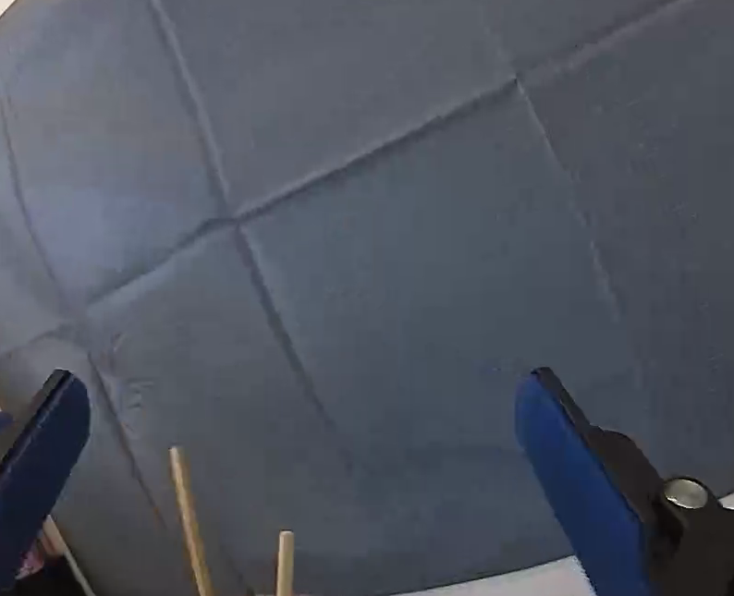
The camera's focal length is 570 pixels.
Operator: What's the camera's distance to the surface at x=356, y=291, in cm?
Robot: 35.8
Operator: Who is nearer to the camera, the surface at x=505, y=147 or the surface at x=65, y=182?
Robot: surface at x=505, y=147
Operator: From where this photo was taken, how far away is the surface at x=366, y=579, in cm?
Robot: 40.5
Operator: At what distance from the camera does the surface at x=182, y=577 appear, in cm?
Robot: 47.1
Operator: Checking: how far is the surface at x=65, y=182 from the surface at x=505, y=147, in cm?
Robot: 35.1
